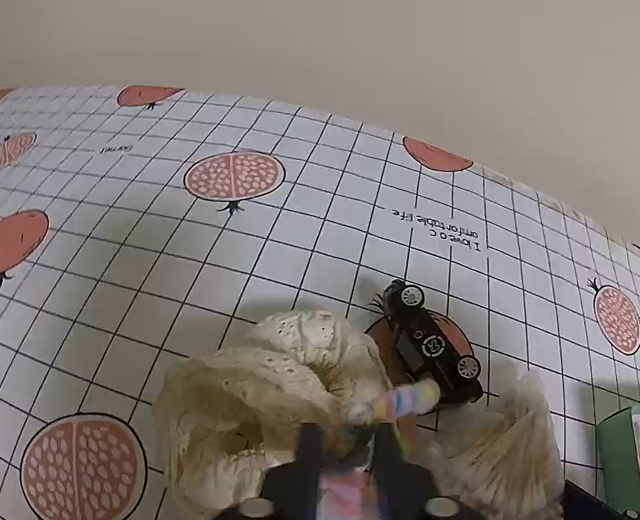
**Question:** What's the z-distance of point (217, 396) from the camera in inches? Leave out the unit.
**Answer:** 5.3

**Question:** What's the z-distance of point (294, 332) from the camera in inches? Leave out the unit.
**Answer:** 6.5

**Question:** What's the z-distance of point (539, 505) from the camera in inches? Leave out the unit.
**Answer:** 4.9

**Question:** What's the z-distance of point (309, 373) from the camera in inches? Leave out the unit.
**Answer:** 5.2

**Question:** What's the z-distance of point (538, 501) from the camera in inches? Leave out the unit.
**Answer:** 5.0

